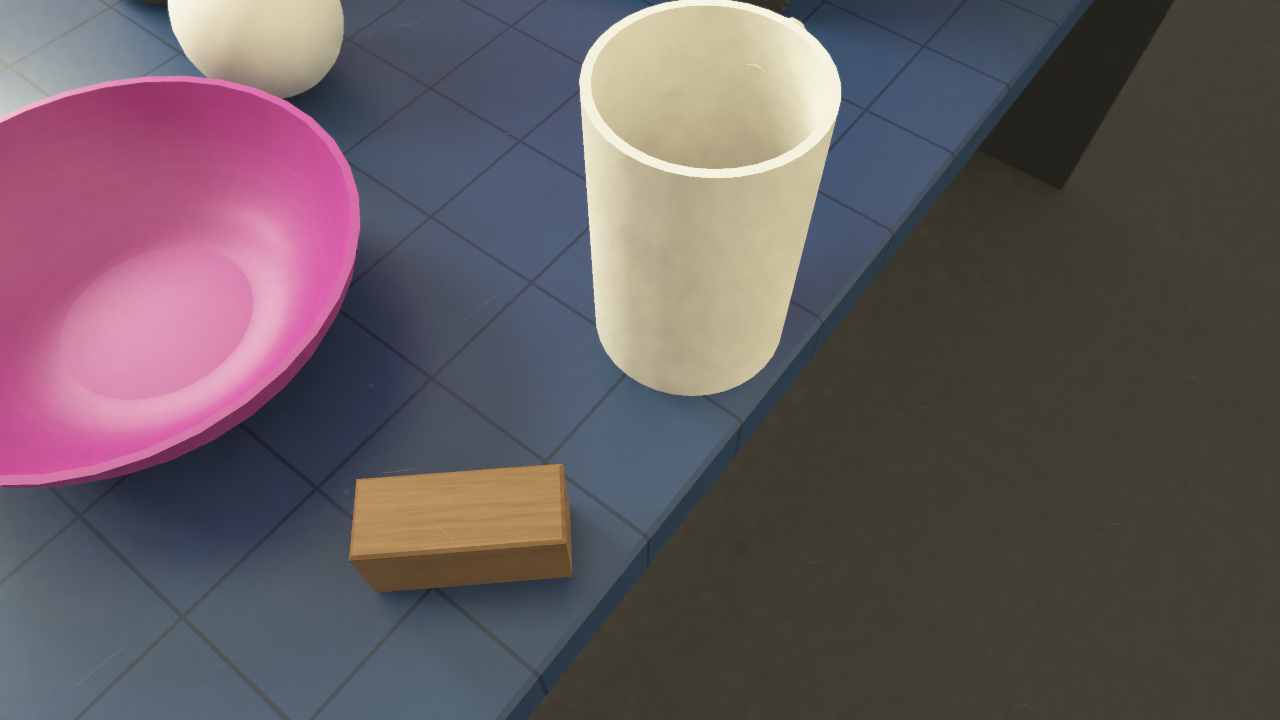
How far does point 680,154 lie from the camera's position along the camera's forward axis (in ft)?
0.987

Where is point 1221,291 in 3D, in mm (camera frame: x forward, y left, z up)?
(1100, -728, 86)

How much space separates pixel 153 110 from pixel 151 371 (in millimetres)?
103

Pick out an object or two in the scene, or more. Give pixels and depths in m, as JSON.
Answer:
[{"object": "mug", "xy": [700, 229], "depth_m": 0.233}]

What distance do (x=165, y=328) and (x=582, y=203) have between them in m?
0.162

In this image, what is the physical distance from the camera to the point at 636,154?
8.67 inches

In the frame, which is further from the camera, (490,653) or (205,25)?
(205,25)

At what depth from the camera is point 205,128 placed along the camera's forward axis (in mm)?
338

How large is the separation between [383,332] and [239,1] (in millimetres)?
139

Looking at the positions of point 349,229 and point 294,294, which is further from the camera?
point 294,294

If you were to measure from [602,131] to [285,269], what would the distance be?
16.4 cm

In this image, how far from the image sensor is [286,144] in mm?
330

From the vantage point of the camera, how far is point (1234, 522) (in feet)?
3.083

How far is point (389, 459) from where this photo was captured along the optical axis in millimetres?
296

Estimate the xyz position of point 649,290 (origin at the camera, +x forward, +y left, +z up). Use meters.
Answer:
(0.262, -0.003, 0.021)

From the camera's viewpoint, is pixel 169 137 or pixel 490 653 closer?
pixel 490 653

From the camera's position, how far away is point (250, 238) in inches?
13.37

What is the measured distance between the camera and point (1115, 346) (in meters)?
1.057
